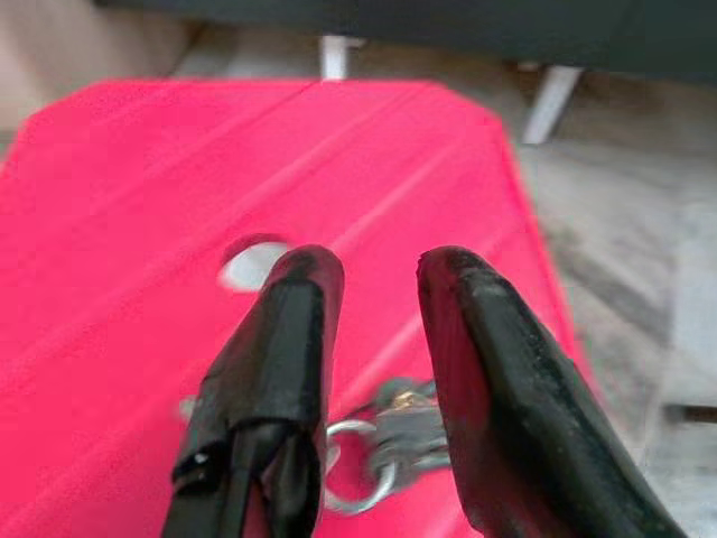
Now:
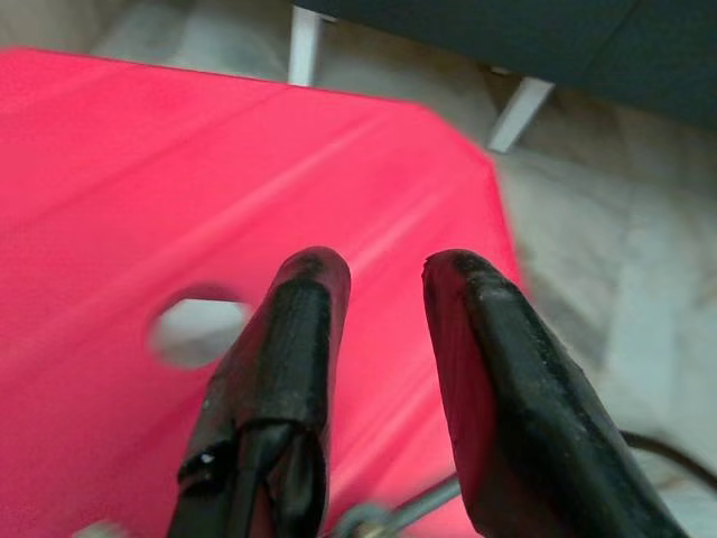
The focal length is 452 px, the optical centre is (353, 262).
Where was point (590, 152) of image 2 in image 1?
[631, 134]
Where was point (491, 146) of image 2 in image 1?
[525, 140]
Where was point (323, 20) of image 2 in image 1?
[350, 47]
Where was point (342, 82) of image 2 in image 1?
hidden
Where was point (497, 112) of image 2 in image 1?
[527, 106]
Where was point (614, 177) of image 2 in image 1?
[660, 155]
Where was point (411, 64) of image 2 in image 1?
[438, 74]
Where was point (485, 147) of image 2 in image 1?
[519, 142]
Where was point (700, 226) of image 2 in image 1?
out of view
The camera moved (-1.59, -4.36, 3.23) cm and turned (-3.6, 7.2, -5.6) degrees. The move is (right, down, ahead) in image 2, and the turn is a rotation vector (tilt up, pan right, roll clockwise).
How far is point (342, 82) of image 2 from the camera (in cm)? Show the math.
Same point in image 1: hidden, so can't triangulate
Estimated depth ≈ 88.9 cm
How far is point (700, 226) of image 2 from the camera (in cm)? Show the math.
Same point in image 1: out of view, so can't triangulate
Estimated depth ≈ 90.2 cm
